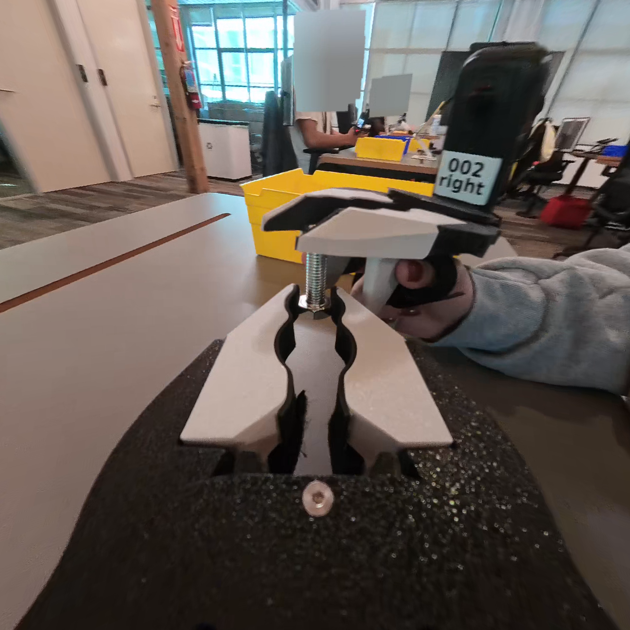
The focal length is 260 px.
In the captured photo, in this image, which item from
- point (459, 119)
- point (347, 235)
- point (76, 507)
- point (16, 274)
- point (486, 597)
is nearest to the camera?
point (486, 597)

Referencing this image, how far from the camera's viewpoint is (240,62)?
4.730 m

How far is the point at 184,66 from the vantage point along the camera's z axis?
2706mm

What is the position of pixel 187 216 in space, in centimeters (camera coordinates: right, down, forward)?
(-27.2, -21.1, 56.3)

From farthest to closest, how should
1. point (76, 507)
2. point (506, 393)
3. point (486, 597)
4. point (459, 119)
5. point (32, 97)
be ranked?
point (32, 97) → point (506, 393) → point (459, 119) → point (76, 507) → point (486, 597)

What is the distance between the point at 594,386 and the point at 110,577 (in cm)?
33.5

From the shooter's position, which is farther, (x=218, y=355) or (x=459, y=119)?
(x=459, y=119)

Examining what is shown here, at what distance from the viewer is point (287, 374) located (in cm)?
8.1

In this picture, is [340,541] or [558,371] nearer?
[340,541]

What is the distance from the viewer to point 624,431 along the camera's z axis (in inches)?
7.93

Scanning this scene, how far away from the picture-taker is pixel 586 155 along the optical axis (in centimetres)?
286.0

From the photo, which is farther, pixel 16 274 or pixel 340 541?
pixel 16 274

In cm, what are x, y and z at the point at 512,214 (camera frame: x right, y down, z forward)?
(258.8, -132.1, 347.1)

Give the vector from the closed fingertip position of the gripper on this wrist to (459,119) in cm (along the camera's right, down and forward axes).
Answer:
(9.3, -11.0, 1.7)

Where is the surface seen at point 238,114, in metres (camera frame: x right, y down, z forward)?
(-1.387, -3.617, 4.764)

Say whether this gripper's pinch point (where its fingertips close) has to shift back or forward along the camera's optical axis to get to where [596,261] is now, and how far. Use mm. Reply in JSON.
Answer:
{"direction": "forward", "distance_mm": 94}

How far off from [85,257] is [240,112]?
572.7 centimetres

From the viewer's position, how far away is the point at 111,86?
10.957 ft

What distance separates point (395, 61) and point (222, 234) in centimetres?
661.8

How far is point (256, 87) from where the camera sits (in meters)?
4.881

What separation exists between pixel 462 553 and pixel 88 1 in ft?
17.178

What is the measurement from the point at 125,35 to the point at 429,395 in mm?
5454

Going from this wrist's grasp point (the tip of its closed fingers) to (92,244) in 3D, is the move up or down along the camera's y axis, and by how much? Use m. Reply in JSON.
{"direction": "up", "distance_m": 0.096}

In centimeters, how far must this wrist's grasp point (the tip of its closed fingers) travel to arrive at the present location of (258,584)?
12.6

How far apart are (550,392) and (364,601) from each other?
276 mm

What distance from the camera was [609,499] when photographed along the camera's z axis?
0.162m

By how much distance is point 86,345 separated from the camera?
24.2 centimetres
